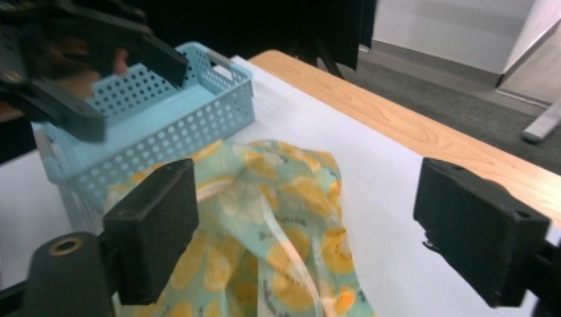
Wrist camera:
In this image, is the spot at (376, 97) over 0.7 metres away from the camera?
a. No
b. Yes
a
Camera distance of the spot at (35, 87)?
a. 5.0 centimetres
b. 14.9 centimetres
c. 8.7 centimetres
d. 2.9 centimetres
b
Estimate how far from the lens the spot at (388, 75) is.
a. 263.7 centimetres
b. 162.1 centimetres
b
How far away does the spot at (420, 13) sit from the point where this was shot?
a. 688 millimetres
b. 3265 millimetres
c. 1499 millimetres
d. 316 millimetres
c
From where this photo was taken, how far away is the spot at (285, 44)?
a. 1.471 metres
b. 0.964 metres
a
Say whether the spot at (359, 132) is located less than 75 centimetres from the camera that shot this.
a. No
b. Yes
b
